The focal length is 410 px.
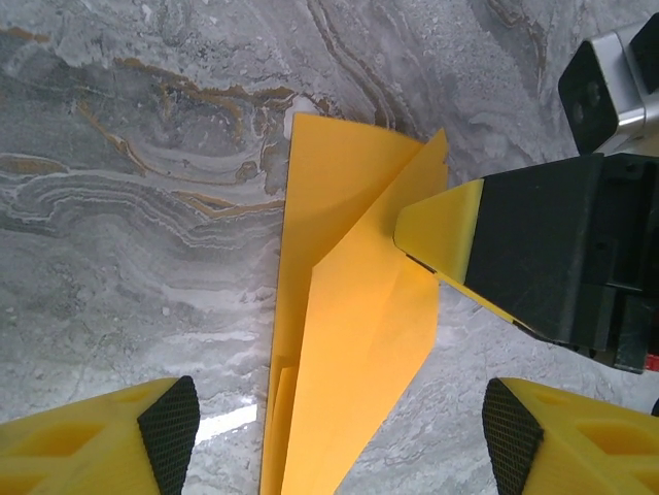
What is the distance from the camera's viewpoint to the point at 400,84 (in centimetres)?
19.4

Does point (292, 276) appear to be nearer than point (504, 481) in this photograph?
No

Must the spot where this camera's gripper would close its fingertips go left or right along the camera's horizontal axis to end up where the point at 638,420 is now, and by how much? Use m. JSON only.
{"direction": "right", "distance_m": 0.052}

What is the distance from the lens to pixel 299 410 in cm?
15.9

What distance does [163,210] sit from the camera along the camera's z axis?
13.3 cm

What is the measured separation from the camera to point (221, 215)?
0.473 ft

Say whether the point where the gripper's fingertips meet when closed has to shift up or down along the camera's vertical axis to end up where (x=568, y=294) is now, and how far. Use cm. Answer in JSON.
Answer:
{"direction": "up", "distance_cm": 2.2}

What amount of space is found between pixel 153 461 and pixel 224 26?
13.7cm

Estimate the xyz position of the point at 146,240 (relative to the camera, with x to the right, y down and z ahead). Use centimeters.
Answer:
(-6.1, -0.2, 13.0)

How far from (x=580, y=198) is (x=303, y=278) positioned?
0.329 ft

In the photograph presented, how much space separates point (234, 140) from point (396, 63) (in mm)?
94

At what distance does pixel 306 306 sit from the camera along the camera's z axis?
0.16 metres

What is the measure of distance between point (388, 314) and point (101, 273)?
0.382 feet

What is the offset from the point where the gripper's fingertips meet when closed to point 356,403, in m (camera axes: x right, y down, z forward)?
(0.008, 0.033, 0.084)

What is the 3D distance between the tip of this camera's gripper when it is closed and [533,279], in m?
0.07

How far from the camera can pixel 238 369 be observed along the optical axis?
0.15m

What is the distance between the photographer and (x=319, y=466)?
165 millimetres

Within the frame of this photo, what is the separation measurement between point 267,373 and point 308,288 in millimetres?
37

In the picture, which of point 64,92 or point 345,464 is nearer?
point 64,92

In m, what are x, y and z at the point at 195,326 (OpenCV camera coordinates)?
(-0.048, 0.027, 0.140)

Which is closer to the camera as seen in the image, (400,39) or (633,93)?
(633,93)

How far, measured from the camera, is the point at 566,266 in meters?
0.12

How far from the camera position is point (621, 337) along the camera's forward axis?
0.399ft

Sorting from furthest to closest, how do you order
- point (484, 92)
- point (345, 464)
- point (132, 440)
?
point (484, 92) > point (345, 464) > point (132, 440)

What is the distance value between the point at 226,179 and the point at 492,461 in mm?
117

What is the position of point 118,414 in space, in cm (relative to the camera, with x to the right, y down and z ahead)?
(-3.9, 3.0, 7.2)

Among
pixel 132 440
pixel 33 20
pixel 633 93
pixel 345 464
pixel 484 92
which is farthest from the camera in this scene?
pixel 484 92
